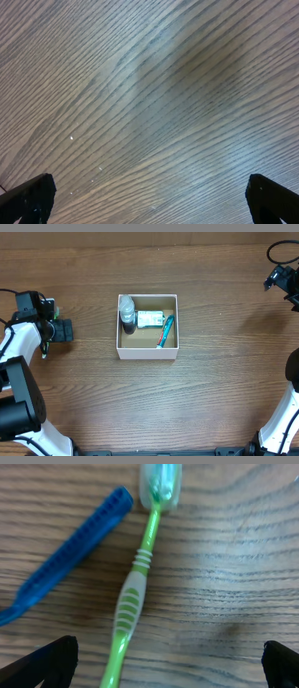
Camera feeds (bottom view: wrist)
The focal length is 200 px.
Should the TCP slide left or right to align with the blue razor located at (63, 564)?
left
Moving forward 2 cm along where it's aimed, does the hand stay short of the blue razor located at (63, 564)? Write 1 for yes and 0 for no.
1
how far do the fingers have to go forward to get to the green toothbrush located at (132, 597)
2.2 cm
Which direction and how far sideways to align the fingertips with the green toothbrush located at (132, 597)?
left 1.9 cm
